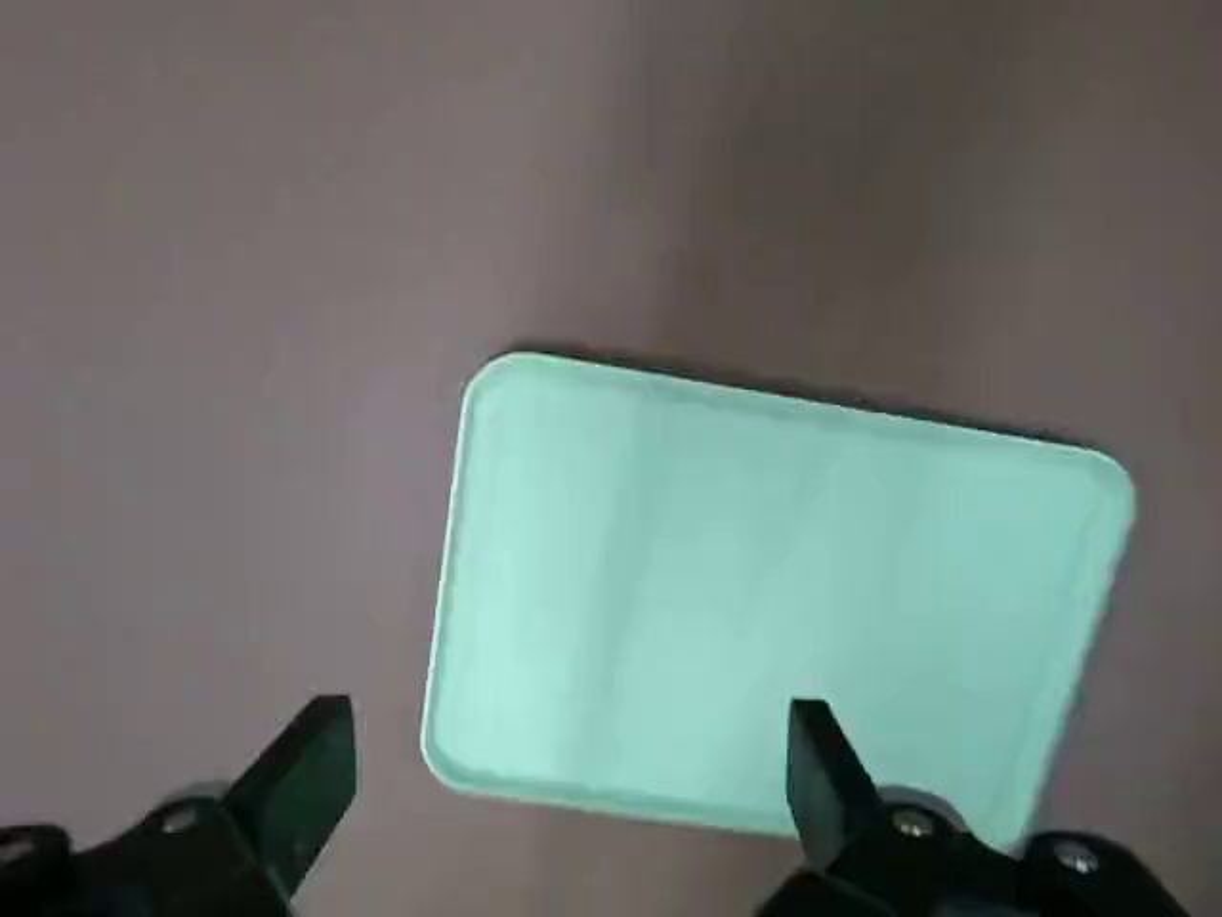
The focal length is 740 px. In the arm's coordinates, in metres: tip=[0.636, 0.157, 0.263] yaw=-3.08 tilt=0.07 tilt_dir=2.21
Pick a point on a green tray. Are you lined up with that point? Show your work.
Green tray: at (680, 554)
Spot straight below the gripper: (588, 471)
Offset right in the picture ≈ 0.053 m
Offset up in the picture ≈ -0.048 m
Picture right, in the arm's axes = (cos(yaw), sin(yaw)) = (cos(-3.08), sin(-3.08)) = (-0.998, -0.062)
Picture up, in the arm's axes = (-sin(yaw), cos(yaw)) = (0.062, -0.998)
Move = offset right · picture right + offset up · picture up = 0.053 · (-0.998, -0.062) + (-0.048) · (0.062, -0.998) = (-0.056, 0.045) m
Target = tip + move = (0.636, 0.157) + (-0.056, 0.045) = (0.580, 0.202) m
Length of the move = √((-0.056)² + 0.045²) = 0.072 m
Lined up (within 0.02 m)? 0.072 ≥ 0.02, so no
